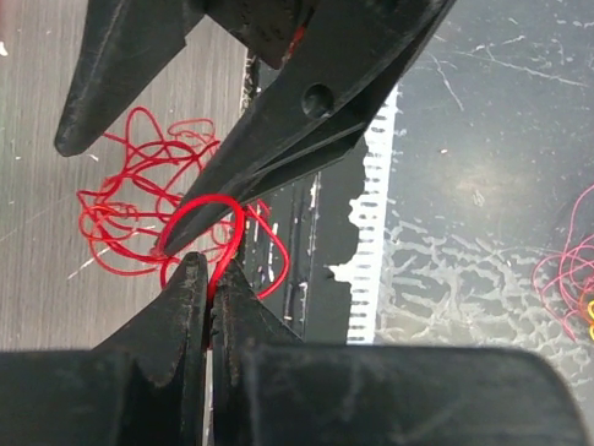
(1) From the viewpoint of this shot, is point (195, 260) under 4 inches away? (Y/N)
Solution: N
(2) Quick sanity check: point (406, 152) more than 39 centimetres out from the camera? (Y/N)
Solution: Y
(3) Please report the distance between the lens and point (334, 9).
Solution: The camera is 11.8 centimetres from point (334, 9).
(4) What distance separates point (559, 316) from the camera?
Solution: Maybe 56.7 centimetres.
